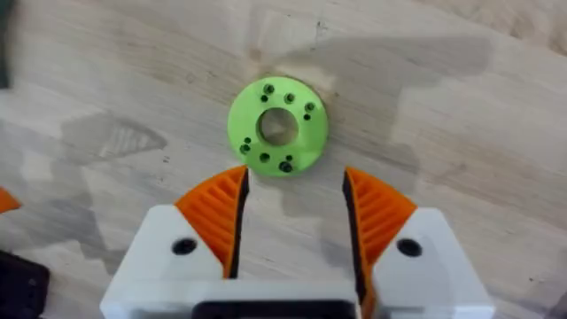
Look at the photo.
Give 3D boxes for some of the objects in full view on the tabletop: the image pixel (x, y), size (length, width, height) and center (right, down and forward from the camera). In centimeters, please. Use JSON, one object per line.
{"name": "green round disc", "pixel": [246, 141], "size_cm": [8.7, 8.6, 2.0], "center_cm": [-0.5, -3.0, 29.4]}

